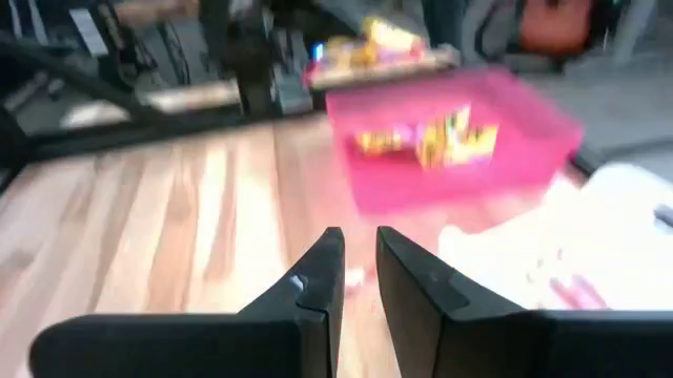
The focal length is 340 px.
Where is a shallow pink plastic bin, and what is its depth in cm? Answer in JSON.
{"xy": [393, 185], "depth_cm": 34.4}
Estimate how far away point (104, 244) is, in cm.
37.9
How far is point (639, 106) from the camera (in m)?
2.014
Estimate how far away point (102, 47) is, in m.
1.432
